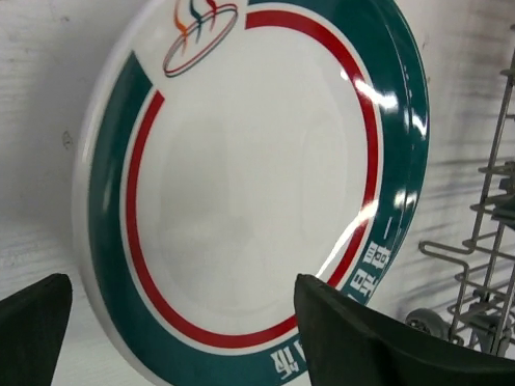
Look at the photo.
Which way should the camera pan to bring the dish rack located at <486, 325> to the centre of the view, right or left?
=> Right
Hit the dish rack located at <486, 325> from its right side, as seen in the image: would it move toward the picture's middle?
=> Yes
